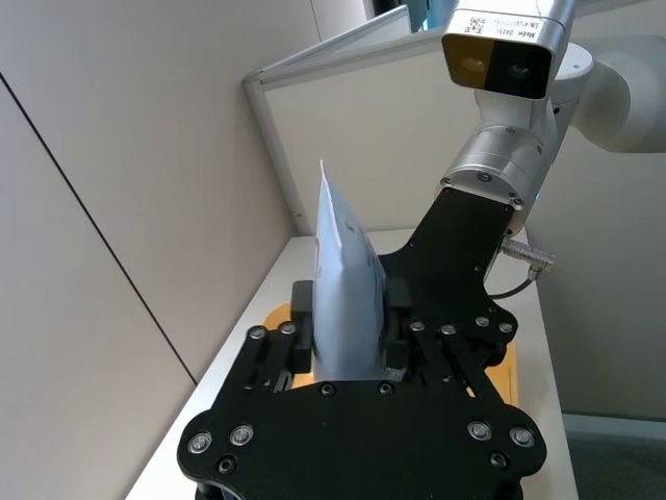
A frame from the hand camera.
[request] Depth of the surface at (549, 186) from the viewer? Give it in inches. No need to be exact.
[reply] 28 inches
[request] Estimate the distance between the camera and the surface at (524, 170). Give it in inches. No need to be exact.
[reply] 9 inches
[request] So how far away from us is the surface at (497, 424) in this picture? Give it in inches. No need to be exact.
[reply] 4 inches
